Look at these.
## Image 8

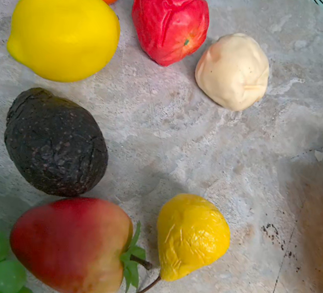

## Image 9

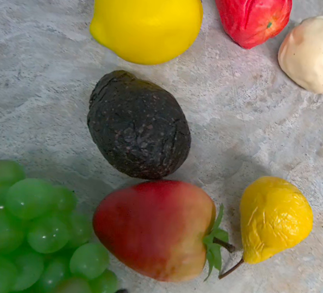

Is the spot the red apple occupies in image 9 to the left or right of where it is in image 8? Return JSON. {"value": "right"}
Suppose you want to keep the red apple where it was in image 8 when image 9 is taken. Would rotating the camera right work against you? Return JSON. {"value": "no"}
